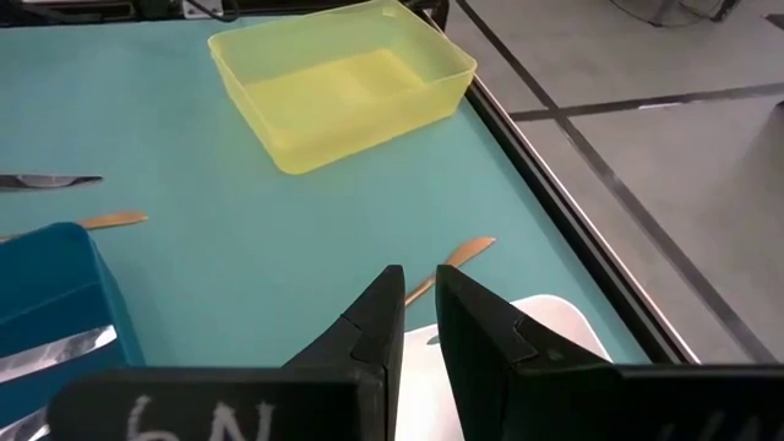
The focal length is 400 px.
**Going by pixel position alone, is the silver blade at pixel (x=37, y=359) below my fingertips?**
yes

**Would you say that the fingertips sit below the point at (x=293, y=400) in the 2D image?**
no

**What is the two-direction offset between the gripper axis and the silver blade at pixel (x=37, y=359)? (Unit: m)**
left: 0.260 metres, then down: 0.137 metres

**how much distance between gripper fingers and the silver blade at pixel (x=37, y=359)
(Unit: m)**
approx. 0.321 metres

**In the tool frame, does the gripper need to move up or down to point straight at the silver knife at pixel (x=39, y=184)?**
down

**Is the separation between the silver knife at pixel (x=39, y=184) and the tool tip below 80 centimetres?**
yes

